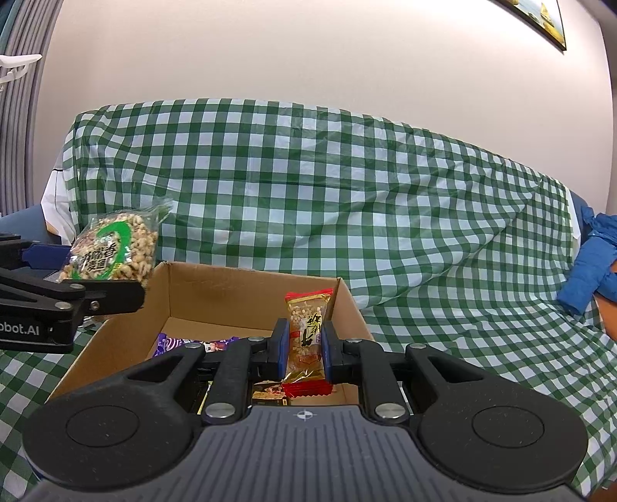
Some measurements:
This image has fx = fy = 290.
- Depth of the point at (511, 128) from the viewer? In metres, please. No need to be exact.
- 0.79 m.
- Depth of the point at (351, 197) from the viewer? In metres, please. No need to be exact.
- 0.66 m.
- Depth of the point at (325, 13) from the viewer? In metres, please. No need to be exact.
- 0.64 m.
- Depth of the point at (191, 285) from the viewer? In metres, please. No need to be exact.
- 0.42 m.
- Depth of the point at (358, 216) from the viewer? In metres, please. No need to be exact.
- 0.66 m.
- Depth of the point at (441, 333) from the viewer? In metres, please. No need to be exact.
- 0.55 m.
